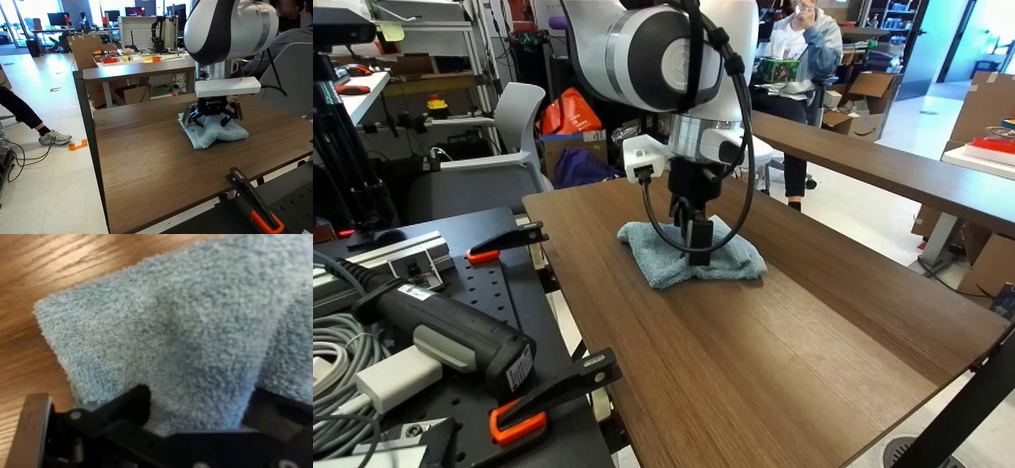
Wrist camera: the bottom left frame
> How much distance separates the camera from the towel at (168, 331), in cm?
About 12.4 cm from the camera.
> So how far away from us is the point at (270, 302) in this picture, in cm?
Its depth is about 11.1 cm.
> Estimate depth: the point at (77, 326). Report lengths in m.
I'd say 0.133 m.
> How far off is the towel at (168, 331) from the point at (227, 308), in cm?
Around 3.0 cm, point to point.
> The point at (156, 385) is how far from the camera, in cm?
Around 13.5 cm.
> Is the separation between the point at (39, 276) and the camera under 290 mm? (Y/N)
Y.
